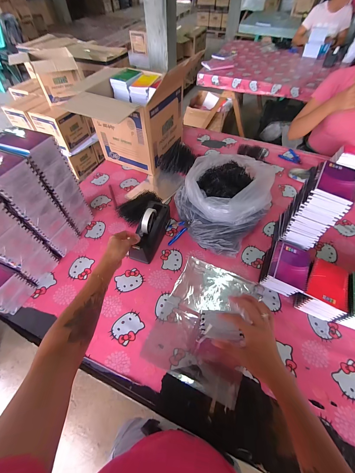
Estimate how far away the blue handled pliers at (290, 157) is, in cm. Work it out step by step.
Opposite edges: (278, 155), (300, 163)
Actual span across the view ≈ 11.7 cm
Apparent span = √((300 − 278)² + (163 − 155)²) = 23 px
Focal length ≈ 200 px
Depth = focal length × actual span / apparent span = 200 × 11.7 / 23 = 101.7 cm
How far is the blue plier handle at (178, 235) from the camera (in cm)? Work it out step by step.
Opposite edges: (168, 245), (186, 227)
Actual span across the view ≈ 8.9 cm
Apparent span = √((186 − 168)² + (245 − 227)²) = 25 px
Depth = focal length × actual span / apparent span = 200 × 8.9 / 25 = 71.2 cm
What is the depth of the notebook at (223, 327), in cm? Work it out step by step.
Opposite edges: (198, 329), (242, 334)
Actual span across the view ≈ 9.3 cm
Apparent span = √((242 − 198)² + (334 − 329)²) = 44 px
Depth = focal length × actual span / apparent span = 200 × 9.3 / 44 = 42.3 cm
